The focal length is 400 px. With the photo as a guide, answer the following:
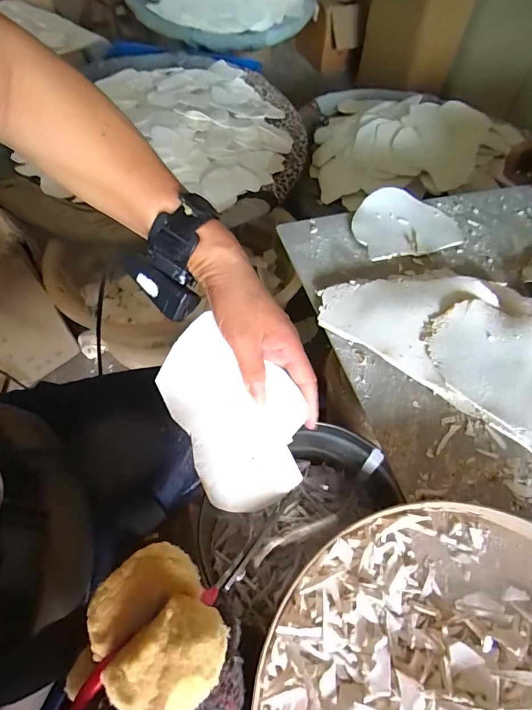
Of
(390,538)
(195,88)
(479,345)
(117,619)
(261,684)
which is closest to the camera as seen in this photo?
(117,619)

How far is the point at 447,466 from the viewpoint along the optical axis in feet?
1.26

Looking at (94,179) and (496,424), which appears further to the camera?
(496,424)

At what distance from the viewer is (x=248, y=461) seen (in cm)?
31.6

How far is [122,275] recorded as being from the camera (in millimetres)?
1005

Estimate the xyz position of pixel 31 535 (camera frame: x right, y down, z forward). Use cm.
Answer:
(-15.3, 11.8, 26.7)

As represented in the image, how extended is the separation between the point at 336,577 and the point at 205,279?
0.27 metres

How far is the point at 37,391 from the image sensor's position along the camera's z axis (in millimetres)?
426

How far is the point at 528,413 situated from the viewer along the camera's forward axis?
14.60 inches

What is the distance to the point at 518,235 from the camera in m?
0.56

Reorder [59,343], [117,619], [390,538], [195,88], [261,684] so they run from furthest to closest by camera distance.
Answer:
[195,88]
[59,343]
[390,538]
[261,684]
[117,619]

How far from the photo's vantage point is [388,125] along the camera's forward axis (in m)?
1.05

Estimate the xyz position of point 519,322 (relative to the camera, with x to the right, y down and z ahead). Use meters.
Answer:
(0.277, -0.035, 0.423)

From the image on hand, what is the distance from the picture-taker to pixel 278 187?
1035mm

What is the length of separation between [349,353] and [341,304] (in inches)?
2.44

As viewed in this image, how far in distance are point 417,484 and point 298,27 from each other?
2.53m

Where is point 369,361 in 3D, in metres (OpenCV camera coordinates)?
(0.118, 0.008, 0.448)

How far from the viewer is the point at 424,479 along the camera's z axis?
1.246ft

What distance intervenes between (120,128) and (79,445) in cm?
28.5

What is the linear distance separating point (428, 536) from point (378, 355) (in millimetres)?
189

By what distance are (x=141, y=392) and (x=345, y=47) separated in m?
2.62

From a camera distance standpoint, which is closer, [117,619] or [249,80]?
[117,619]

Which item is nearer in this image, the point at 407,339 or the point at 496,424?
the point at 496,424
